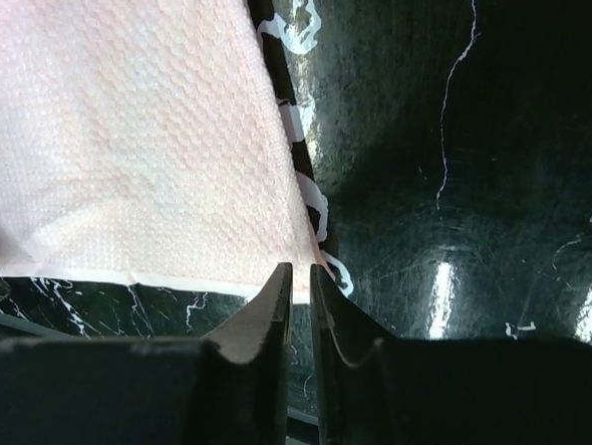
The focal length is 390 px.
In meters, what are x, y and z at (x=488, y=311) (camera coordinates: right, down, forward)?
(0.076, 0.035, 0.153)

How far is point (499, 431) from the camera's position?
1.15 inches

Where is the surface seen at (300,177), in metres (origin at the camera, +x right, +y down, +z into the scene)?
(0.002, -0.017, 0.150)

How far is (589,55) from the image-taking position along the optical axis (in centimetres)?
9.5

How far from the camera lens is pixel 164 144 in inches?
6.24

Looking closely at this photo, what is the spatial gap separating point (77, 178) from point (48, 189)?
0.087ft

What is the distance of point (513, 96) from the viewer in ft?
0.351

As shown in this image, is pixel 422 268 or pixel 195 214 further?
pixel 195 214

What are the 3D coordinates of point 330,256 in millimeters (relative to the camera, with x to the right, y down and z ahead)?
(15, 15, 168)

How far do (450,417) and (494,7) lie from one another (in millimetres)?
104

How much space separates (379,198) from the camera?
14.2 cm

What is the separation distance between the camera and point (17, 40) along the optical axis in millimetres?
156

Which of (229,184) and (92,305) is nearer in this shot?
(229,184)

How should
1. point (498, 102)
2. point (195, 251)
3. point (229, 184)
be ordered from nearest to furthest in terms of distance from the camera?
point (498, 102), point (229, 184), point (195, 251)

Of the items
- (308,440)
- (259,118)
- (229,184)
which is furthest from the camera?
(308,440)

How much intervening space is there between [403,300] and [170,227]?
0.112 metres

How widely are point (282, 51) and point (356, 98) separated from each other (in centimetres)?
2.8

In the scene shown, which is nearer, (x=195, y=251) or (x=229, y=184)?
(x=229, y=184)

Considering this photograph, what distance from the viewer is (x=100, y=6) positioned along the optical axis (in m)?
0.136

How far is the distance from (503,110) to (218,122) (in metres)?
0.093

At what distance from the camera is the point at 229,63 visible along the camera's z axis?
12.8 centimetres

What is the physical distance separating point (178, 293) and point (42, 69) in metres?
0.130

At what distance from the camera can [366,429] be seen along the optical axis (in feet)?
0.170
